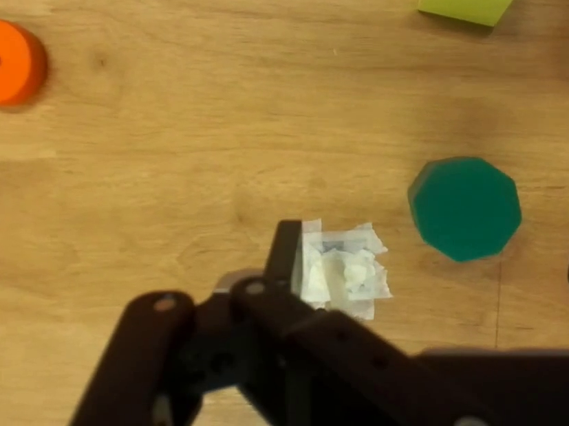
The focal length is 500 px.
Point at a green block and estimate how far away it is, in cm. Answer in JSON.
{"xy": [466, 209], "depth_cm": 18.0}
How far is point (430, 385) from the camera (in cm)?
7.7
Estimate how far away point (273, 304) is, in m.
0.108
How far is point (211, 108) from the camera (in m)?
0.223
